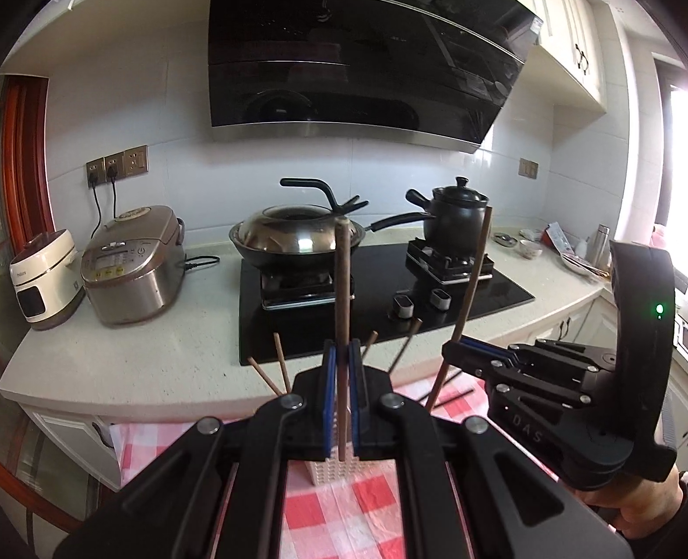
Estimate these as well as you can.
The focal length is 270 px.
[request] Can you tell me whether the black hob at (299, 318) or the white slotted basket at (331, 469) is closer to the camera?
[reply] The white slotted basket
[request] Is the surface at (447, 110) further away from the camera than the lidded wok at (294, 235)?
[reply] Yes
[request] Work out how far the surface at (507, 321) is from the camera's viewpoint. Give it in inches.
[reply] 22.7 inches
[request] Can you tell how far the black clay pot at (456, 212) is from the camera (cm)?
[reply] 67.7 centimeters
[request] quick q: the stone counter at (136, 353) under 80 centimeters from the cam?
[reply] Yes
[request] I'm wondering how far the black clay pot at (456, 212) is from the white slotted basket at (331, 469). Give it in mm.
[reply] 660 millimeters
